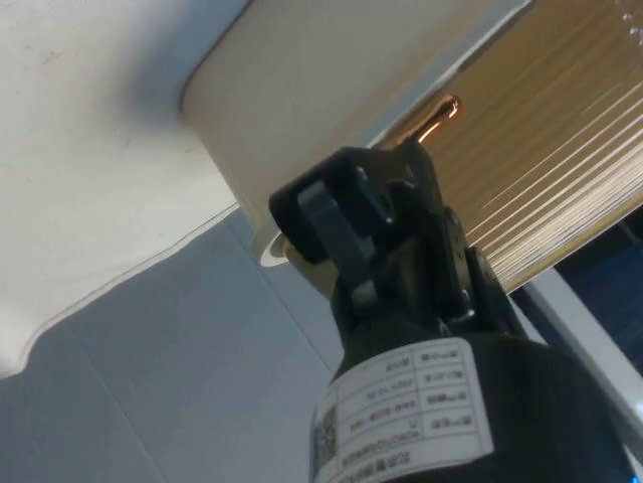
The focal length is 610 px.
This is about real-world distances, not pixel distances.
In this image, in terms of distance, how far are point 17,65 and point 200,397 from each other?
3.632 ft

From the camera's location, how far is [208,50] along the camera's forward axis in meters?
0.43

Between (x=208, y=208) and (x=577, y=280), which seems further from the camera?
(x=577, y=280)

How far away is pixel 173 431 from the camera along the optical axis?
52.82 inches

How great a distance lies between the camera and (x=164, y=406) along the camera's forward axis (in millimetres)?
1349

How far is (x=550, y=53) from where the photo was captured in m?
0.34

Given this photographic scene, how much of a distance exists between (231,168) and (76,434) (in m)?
1.10

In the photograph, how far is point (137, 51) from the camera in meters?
0.39

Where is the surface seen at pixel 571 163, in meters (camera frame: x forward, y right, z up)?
(0.371, 0.149, 0.054)

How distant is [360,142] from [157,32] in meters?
0.14

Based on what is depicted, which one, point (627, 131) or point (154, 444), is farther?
point (154, 444)

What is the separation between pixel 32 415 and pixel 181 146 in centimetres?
105.1

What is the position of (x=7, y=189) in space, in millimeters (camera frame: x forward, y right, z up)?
(429, -220, 44)

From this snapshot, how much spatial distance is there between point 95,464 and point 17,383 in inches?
9.70

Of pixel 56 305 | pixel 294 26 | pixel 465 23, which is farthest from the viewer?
pixel 56 305

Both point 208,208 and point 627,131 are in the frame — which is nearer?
point 627,131

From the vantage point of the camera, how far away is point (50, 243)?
0.54m

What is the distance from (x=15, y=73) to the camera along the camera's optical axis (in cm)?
34.1

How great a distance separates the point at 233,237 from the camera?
55.47 inches

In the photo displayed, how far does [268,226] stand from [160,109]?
5.17 inches

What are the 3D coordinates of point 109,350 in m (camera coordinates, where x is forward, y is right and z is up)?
(1.364, -0.476, -0.218)

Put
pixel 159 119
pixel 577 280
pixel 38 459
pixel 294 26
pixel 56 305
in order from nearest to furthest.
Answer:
pixel 294 26 → pixel 159 119 → pixel 56 305 → pixel 38 459 → pixel 577 280

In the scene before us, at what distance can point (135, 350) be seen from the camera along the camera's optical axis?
136.6 cm
